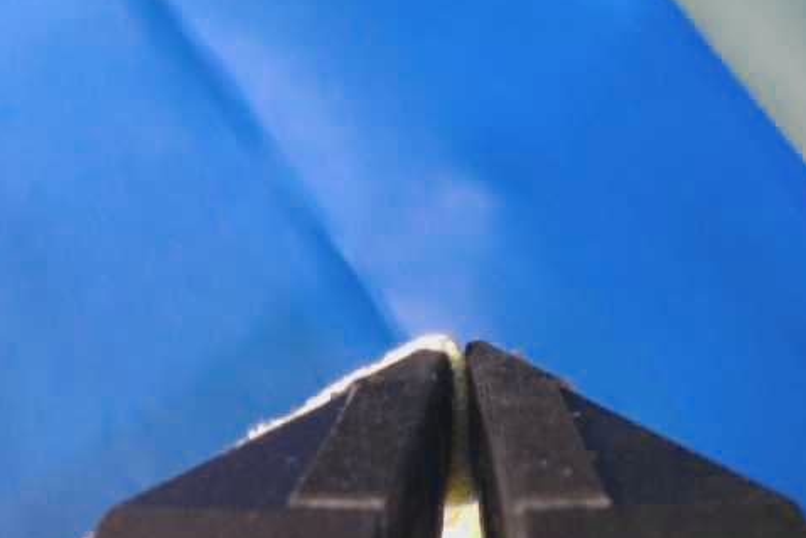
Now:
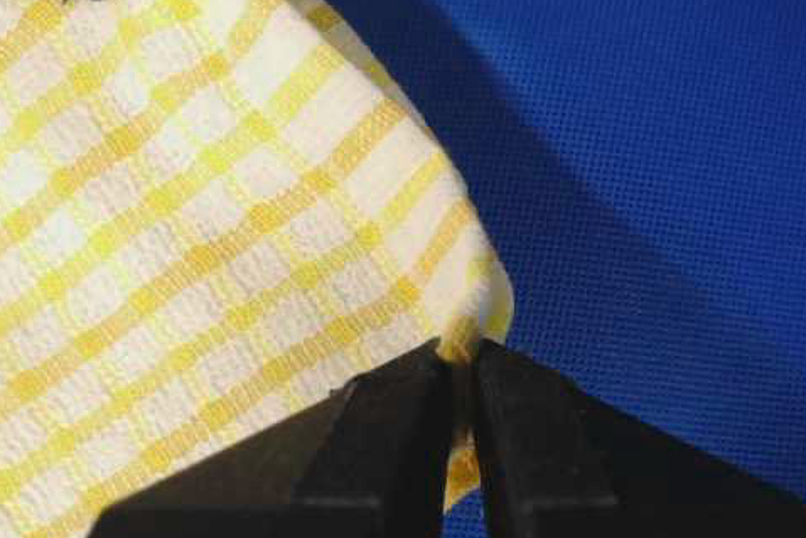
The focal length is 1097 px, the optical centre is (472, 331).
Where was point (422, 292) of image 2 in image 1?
hidden
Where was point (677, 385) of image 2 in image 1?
hidden
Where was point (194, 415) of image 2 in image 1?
hidden
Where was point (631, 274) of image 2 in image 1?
hidden
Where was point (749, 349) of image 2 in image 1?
hidden
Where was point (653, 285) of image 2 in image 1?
hidden
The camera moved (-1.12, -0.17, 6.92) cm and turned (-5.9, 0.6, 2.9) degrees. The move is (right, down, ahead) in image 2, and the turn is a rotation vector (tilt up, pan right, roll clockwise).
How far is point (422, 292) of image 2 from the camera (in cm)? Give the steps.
Match in image 1: hidden, so can't triangulate
Depth ≈ 19.0 cm
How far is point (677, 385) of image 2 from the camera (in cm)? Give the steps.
Match in image 1: hidden, so can't triangulate
Depth ≈ 20.5 cm
